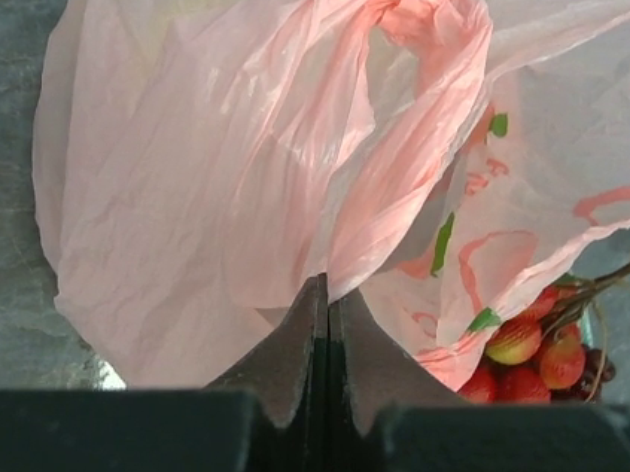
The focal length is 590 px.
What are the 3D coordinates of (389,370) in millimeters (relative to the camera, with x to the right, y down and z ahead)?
(11, 20, 89)

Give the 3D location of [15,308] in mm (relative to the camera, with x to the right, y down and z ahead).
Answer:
(-141, 34, 279)

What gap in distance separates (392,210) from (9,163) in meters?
0.215

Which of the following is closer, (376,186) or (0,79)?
(376,186)

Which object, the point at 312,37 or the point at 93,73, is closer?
the point at 312,37

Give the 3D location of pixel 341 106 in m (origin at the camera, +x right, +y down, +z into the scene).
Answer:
(0.007, -0.033, 0.148)

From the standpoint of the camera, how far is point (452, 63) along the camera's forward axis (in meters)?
0.139

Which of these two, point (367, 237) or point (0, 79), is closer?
point (367, 237)

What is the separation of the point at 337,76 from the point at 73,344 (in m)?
0.216

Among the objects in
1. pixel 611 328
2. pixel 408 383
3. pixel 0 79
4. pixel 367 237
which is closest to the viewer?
pixel 408 383

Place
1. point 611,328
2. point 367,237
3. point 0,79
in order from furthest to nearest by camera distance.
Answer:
point 611,328
point 0,79
point 367,237

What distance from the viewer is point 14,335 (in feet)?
0.916

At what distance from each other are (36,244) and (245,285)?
15.5 centimetres

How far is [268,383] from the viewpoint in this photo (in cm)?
8.3

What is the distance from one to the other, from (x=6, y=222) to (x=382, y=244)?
0.212 meters

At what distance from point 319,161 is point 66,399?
12.2 centimetres

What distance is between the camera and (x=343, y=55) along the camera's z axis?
14.6cm

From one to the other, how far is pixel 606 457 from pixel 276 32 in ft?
0.453

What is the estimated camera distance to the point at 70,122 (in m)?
0.277

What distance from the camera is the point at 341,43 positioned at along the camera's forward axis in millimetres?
146

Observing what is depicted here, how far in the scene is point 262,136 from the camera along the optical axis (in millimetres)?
164

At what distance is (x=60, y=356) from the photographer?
29.1cm

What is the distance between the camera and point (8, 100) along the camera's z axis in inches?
10.83
